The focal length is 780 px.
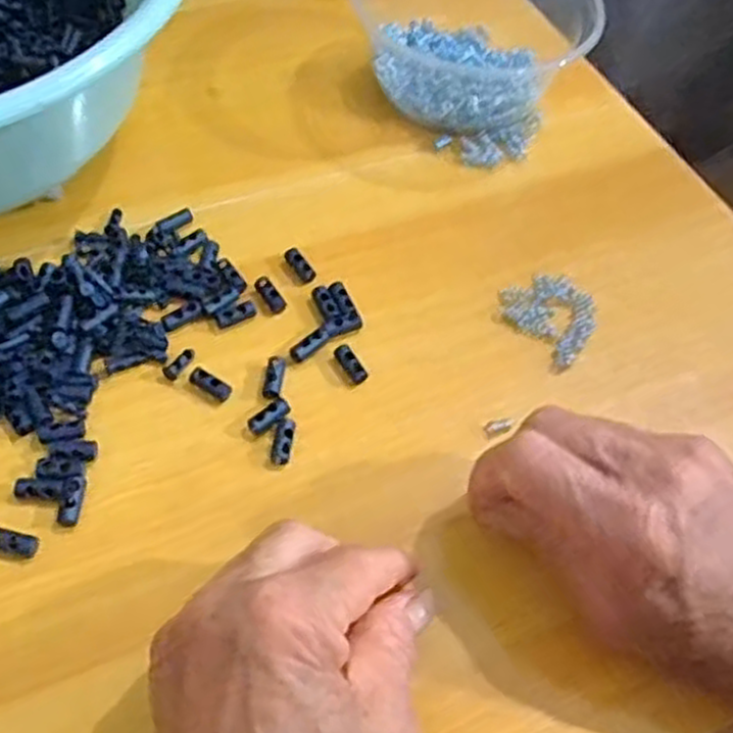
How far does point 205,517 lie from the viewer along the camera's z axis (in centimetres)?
31.0

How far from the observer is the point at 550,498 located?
0.265 m

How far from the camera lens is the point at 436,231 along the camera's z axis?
408 mm

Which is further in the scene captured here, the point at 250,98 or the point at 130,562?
the point at 250,98

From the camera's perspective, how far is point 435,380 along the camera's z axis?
13.83 inches

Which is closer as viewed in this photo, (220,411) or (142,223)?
(220,411)

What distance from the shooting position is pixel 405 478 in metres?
0.327

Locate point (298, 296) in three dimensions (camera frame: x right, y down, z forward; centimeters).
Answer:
(-3.2, -3.3, 36.7)

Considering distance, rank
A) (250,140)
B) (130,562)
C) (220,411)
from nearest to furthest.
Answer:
(130,562) < (220,411) < (250,140)

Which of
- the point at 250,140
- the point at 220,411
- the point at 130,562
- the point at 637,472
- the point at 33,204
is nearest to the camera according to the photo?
the point at 637,472

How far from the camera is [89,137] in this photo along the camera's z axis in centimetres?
39.6

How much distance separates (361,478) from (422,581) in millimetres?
49

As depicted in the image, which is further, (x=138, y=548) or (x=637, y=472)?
(x=138, y=548)

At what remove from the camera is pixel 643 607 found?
10.17 inches

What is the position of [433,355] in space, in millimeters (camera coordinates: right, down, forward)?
(30, -5, 358)

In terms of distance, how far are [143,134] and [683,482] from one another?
0.315 meters

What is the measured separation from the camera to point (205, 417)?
329mm

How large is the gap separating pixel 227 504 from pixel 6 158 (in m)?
0.202

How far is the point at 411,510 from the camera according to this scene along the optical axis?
319 mm

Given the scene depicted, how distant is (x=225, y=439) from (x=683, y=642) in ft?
0.597

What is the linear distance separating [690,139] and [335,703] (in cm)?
114.9

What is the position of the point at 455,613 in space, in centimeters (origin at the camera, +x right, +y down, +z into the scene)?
(3.3, 9.1, 29.8)

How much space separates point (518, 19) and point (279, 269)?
0.273m
